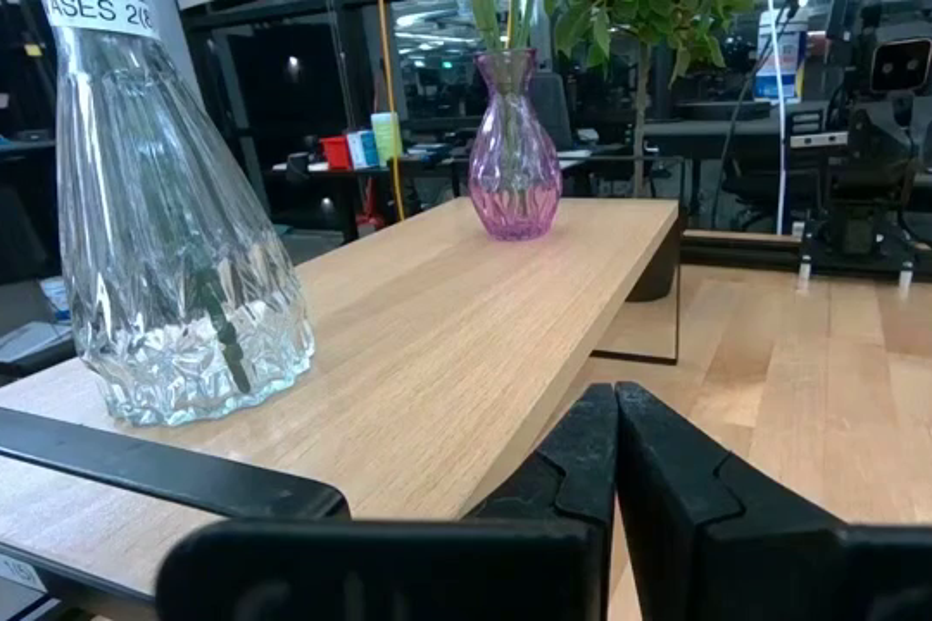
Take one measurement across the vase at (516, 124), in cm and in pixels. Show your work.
Physical size ≈ 10.9 cm
Endpoints: (516, 50), (516, 238)
Apparent size = 238 − 50 = 188 px
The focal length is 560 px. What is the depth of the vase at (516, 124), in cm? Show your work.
Distance = focal length × physical size ÷ apparent size = 560 × 10.9 ÷ 188 = 32.5 cm
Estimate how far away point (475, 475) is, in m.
0.145
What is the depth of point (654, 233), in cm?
35.5
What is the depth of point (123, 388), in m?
0.170
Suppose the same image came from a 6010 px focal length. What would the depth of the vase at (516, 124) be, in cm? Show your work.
Distance = focal length × physical size ÷ apparent size = 6010 × 10.9 ÷ 188 = 348.5 cm
